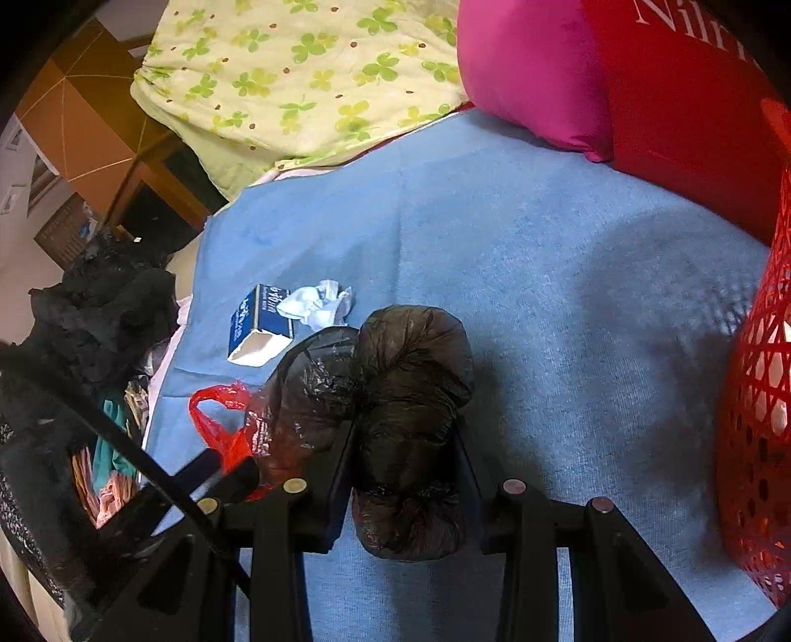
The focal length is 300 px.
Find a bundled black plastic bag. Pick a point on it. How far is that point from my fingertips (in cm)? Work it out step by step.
Where the fingertips would meet: pixel (402, 432), depth ≈ 12.9 cm
Bundled black plastic bag: pixel (413, 350), depth ≈ 11.9 cm
Forward = object depth - fingertip depth = 11.9 - 12.9 = -1.0 cm
Right of the fingertips ≈ 0.4 cm
Down from the fingertips ≈ -3.6 cm
Distance = √(forward² + right² + down²) = √((-1.0)² + 0.4² + (-3.6)²) = 3.8 cm
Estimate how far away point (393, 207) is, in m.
0.311
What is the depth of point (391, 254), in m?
0.265
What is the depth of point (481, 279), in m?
0.202
